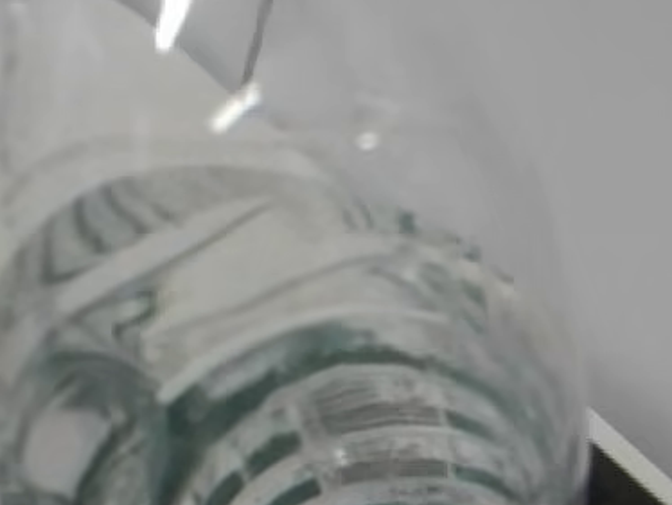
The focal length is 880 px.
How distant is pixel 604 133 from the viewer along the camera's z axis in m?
0.343

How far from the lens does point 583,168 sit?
353mm

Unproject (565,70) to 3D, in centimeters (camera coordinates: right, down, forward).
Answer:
(9.0, -7.1, 35.0)

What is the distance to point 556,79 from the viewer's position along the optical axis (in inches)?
13.90

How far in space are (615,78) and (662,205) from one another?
51 mm

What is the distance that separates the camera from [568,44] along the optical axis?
345mm

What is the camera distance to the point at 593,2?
334mm

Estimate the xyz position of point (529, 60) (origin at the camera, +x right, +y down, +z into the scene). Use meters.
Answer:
(0.078, -0.078, 0.360)

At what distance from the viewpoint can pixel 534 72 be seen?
1.180 feet

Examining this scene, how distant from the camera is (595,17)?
0.335 metres

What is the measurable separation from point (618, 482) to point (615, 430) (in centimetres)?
28.8

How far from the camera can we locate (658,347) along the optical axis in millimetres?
346

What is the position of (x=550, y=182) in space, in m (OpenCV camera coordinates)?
(0.089, -0.029, 0.366)

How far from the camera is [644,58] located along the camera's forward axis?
0.324 metres
